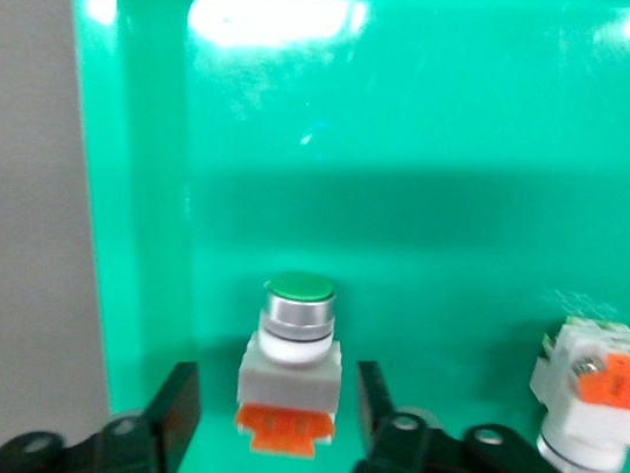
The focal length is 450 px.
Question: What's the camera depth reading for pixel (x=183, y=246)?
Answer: about 173 mm

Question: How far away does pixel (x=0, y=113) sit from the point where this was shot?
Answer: about 165 mm

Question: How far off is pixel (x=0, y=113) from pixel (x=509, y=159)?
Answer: about 188 mm

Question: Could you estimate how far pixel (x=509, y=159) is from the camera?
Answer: about 163 mm

